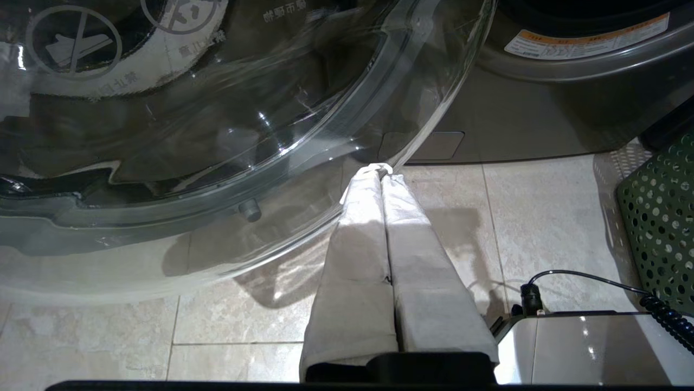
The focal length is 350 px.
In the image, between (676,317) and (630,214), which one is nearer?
(676,317)

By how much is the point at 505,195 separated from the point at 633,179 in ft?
0.832

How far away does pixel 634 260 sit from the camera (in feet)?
2.372

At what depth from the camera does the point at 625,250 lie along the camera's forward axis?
0.735 meters

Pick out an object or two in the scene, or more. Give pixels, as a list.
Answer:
- glass door (422, 125)

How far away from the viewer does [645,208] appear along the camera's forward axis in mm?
686

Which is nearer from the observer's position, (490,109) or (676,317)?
(676,317)

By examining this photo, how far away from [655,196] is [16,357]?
4.121 feet

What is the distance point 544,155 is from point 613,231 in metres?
0.218

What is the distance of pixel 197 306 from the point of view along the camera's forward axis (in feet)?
2.277

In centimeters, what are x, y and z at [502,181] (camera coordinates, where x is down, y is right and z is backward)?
(-4.0, 35.9, -80.5)

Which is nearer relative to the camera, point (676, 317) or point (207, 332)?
point (676, 317)

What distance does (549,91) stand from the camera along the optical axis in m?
0.589

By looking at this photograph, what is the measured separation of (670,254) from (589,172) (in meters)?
0.250

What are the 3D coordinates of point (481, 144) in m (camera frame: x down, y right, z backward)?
(-0.112, 0.282, -0.732)

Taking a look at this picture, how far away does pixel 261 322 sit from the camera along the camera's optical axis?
0.682 metres

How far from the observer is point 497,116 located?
0.647m

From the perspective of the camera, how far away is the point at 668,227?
0.627 m
